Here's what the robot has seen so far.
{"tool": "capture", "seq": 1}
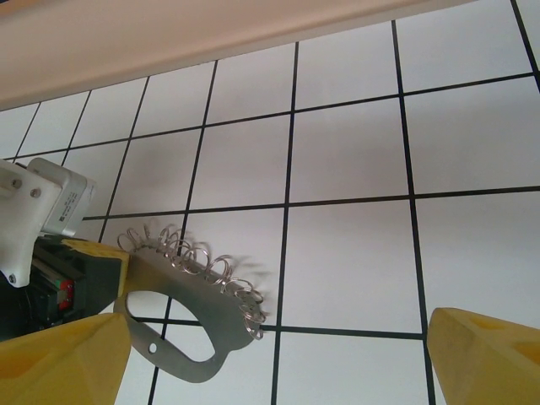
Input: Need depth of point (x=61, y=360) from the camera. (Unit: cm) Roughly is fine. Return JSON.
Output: {"result_cm": 7}
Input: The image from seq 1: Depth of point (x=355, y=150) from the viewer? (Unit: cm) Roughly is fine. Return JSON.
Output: {"result_cm": 29}
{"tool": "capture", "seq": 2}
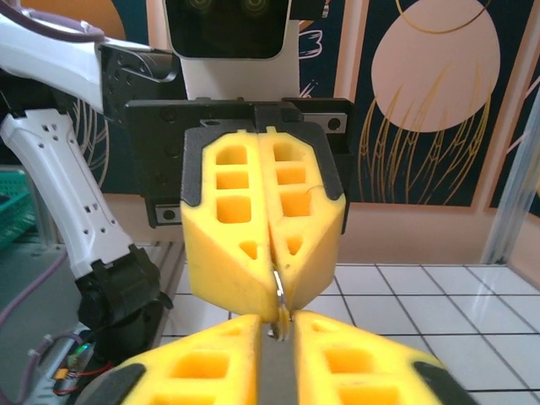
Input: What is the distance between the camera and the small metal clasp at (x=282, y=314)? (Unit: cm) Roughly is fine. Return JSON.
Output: {"result_cm": 9}
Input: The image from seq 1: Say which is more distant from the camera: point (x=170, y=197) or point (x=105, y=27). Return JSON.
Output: {"result": "point (x=105, y=27)"}
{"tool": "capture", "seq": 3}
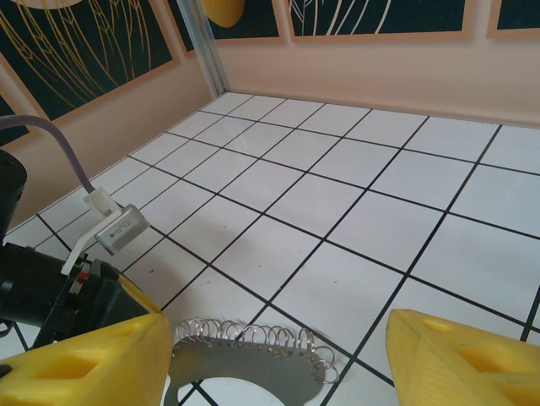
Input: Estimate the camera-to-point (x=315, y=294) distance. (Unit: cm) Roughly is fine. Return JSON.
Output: {"result_cm": 34}
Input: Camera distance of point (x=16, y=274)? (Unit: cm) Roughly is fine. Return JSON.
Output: {"result_cm": 25}
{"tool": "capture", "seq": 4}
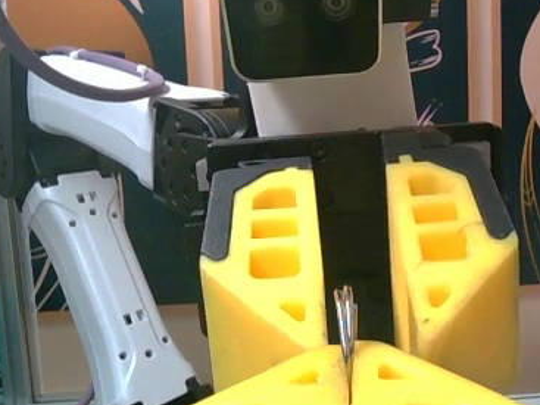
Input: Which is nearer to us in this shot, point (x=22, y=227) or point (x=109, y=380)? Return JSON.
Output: {"result": "point (x=109, y=380)"}
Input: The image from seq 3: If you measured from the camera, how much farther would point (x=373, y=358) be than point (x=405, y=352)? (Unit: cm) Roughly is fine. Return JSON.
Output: {"result_cm": 20}
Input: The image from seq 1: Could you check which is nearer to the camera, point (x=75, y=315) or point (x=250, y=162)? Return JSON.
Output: {"result": "point (x=75, y=315)"}
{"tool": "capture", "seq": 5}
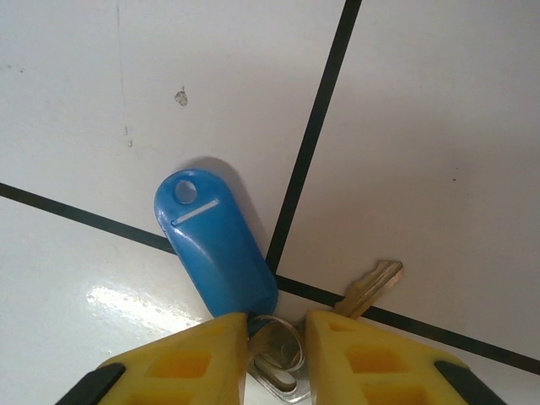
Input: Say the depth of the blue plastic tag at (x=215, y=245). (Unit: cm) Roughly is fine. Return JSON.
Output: {"result_cm": 9}
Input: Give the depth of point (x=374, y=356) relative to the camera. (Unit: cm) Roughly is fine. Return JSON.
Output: {"result_cm": 7}
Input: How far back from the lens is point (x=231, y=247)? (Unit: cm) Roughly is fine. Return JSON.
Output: {"result_cm": 9}
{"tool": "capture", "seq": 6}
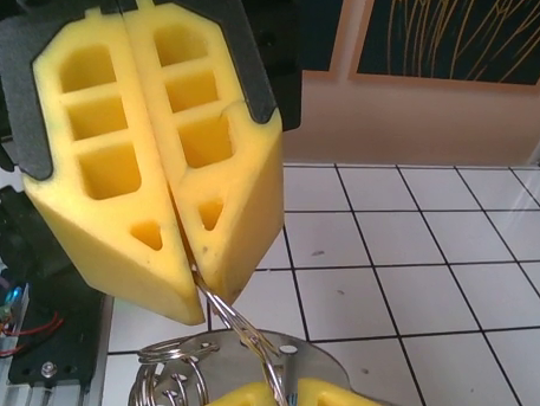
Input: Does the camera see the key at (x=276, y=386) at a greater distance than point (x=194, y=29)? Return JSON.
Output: {"result": false}
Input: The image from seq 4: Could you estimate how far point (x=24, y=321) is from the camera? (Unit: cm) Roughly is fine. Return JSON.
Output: {"result_cm": 76}
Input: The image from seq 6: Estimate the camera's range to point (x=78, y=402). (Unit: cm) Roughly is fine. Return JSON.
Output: {"result_cm": 40}
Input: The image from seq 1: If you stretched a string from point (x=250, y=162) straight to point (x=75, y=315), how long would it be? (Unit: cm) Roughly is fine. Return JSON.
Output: {"result_cm": 19}
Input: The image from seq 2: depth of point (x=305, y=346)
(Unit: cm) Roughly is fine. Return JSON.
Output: {"result_cm": 7}
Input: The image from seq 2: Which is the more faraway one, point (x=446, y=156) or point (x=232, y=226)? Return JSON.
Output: {"result": "point (x=446, y=156)"}
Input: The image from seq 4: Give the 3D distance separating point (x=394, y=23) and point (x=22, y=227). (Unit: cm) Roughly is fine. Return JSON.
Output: {"result_cm": 68}
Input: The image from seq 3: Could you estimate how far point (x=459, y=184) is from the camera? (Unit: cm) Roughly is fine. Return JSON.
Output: {"result_cm": 40}
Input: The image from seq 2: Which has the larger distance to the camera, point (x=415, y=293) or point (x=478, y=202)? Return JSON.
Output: {"result": "point (x=478, y=202)"}
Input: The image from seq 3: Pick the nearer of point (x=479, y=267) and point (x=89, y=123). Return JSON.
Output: {"result": "point (x=479, y=267)"}
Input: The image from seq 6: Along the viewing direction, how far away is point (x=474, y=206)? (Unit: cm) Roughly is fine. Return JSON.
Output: {"result_cm": 68}
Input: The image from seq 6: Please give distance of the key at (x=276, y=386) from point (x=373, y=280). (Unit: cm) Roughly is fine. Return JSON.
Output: {"result_cm": 48}
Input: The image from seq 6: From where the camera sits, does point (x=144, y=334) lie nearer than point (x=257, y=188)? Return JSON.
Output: {"result": false}
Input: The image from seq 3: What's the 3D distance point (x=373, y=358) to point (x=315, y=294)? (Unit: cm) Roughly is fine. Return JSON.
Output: {"result_cm": 8}
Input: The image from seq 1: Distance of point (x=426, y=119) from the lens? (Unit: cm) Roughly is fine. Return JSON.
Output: {"result_cm": 28}
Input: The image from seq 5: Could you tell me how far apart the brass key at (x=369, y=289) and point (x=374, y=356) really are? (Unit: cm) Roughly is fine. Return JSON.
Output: {"result_cm": 2}
